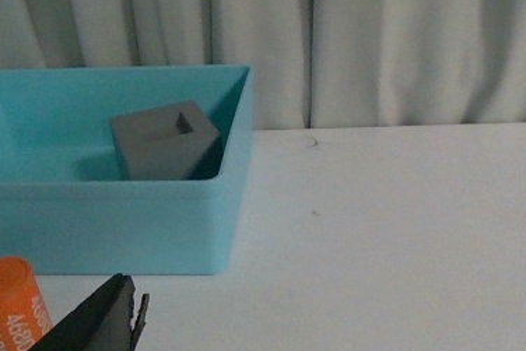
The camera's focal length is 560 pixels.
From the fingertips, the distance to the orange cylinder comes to 33.1 cm.
